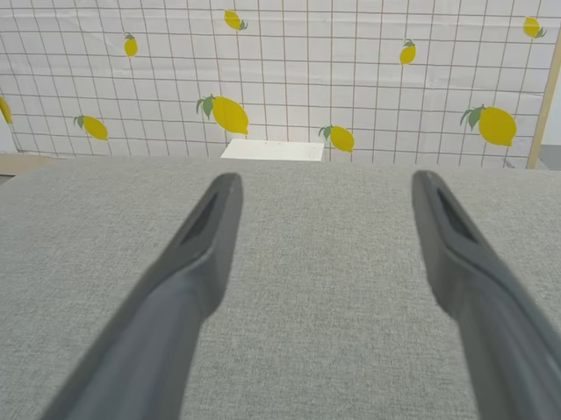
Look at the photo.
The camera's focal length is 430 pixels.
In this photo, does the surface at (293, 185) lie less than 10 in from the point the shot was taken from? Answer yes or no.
No
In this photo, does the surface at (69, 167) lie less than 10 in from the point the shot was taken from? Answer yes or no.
No
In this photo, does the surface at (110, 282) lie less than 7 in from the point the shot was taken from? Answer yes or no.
No
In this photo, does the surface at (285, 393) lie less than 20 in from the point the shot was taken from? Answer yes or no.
Yes
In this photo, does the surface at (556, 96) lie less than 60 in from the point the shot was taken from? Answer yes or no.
Yes
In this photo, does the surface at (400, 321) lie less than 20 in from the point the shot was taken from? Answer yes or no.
Yes
